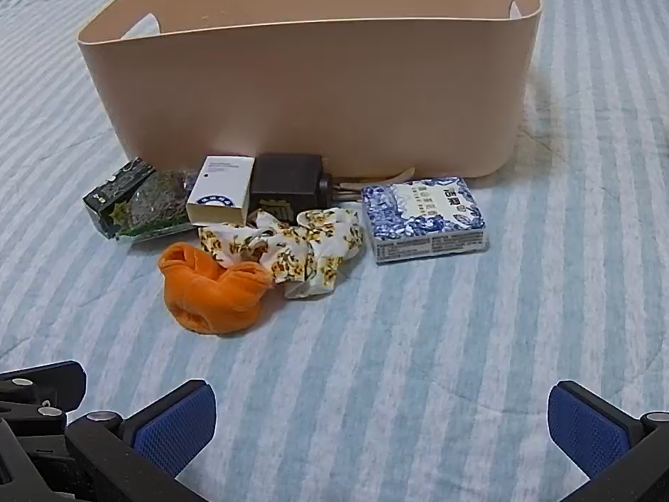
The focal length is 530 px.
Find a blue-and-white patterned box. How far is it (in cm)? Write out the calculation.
Pixel: (425, 212)
Opposite edges: (365, 226), (481, 212)
Size in pixels = √((481 - 365)² + (226 - 212)²) = 117 px
Real size ≈ 6.5 cm
Depth = focal length × real size / size in pixels = 530 × 6.5 / 117 = 29.4 cm
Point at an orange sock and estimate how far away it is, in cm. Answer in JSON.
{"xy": [211, 294], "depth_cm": 25.3}
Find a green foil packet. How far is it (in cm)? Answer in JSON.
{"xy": [140, 202], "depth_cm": 29.2}
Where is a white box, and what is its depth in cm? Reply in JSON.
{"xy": [220, 189], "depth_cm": 28.2}
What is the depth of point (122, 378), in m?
0.25
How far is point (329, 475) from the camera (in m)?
0.22
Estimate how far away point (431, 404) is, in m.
0.24
